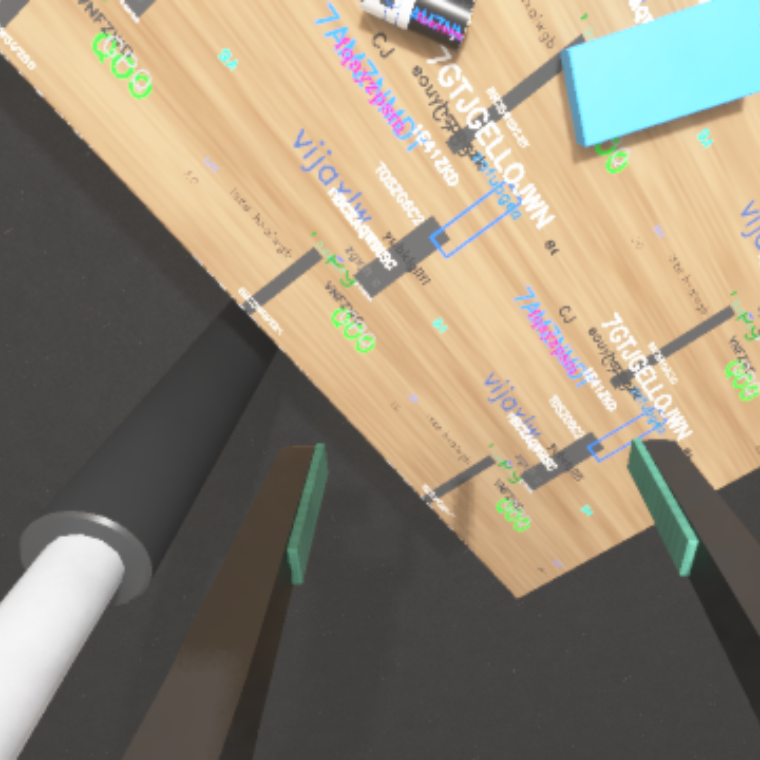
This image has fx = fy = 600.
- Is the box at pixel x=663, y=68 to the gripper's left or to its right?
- Right.
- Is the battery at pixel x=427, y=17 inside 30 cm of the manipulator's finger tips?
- Yes.
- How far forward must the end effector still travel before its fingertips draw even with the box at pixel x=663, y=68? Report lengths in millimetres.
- 222 mm.
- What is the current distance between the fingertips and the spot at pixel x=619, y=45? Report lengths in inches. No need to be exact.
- 10 in.
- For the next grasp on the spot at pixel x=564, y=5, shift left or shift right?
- Right.
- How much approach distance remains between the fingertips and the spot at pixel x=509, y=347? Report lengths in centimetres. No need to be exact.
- 24 cm.
